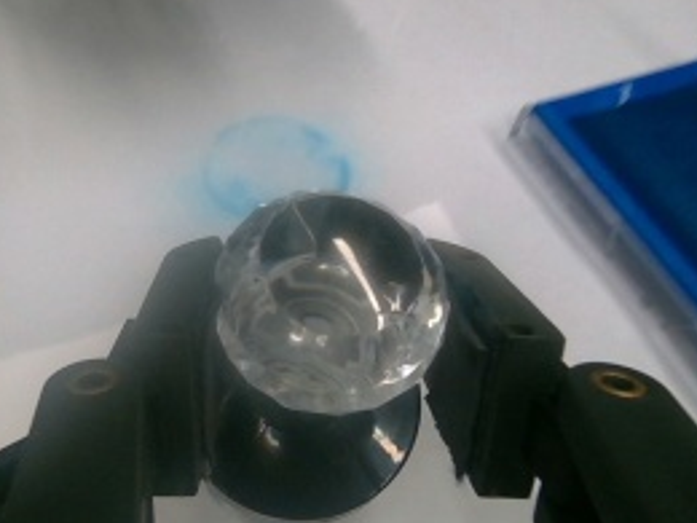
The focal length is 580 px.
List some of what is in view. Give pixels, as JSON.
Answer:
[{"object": "clear faceted knob", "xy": [328, 299]}]

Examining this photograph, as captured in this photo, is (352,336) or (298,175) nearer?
(352,336)

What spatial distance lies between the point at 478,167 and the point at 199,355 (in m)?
0.150

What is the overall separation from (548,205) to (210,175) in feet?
0.367

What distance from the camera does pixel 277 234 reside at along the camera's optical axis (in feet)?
0.288

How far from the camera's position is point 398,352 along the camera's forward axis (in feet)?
0.273

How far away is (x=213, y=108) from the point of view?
20.5cm

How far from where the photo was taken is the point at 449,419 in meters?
0.091

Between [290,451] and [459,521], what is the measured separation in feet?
0.229

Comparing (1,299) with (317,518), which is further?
(1,299)

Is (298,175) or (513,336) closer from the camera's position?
(513,336)

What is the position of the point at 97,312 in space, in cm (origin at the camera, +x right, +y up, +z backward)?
(-7.1, -1.4, -15.7)

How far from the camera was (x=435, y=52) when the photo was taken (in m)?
0.237

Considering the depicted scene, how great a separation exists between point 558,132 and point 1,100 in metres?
0.191

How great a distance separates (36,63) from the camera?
8.06 inches

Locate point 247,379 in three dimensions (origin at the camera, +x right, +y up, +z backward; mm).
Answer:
(-14, -16, -79)

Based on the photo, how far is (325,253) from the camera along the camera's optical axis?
8.7 centimetres

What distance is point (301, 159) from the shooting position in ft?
0.650
